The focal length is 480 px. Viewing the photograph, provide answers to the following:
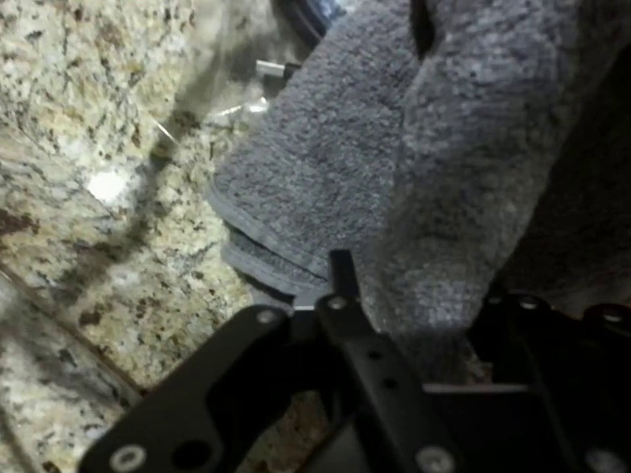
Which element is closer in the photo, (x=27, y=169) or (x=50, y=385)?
(x=50, y=385)

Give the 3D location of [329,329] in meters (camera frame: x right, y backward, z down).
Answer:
(0.003, -0.115, 0.022)

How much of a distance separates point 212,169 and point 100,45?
0.08 metres

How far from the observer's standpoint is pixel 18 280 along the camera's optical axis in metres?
0.19

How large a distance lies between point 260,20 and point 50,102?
0.12 metres

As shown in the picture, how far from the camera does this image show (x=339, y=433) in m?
0.09

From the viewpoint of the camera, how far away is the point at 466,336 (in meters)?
0.14

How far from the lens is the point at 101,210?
10.10 inches

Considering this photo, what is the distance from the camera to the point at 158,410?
0.09 m

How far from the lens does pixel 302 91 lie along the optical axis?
0.593ft

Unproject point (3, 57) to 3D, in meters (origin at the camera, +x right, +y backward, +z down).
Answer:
(-0.156, -0.243, -0.090)

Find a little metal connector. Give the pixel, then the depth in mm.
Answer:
(270, 67), 219 mm

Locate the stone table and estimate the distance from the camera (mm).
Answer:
(14,165), 234 mm

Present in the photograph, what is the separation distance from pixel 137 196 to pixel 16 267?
73 mm

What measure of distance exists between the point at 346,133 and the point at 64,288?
135 millimetres

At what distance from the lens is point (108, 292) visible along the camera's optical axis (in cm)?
22.1

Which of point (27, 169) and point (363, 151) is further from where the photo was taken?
point (27, 169)

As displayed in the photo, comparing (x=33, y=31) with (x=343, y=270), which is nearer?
(x=343, y=270)

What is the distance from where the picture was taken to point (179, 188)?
0.814ft
